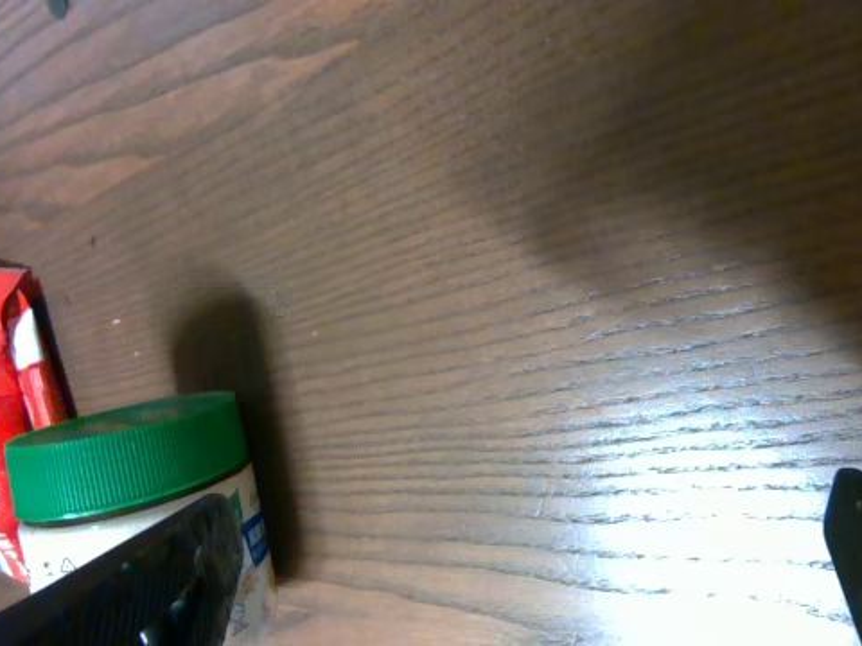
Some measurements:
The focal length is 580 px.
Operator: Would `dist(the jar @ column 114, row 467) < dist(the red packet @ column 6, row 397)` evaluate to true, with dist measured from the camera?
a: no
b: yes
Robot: b
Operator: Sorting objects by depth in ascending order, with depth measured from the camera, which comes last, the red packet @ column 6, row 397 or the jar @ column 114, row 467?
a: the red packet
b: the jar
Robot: a
